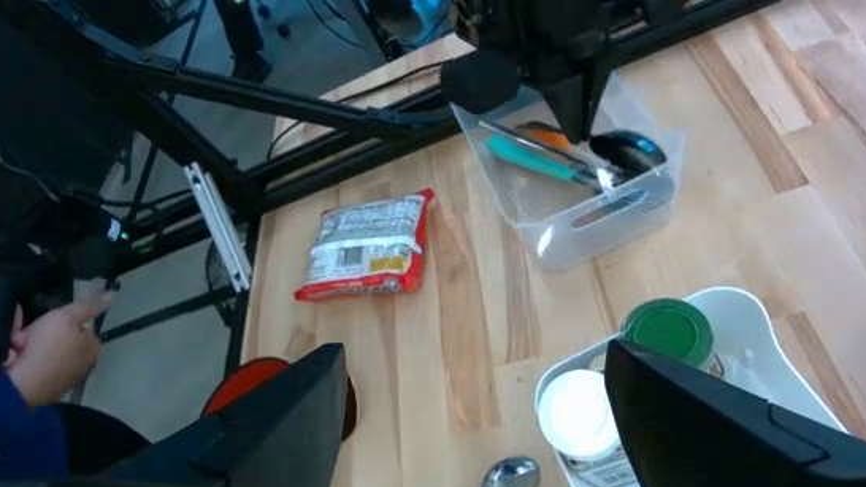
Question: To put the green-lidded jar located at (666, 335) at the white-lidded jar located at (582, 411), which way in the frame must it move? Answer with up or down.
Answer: Down.

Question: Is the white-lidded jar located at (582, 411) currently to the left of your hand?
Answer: Nope.

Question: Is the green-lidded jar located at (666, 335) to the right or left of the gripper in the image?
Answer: Right.

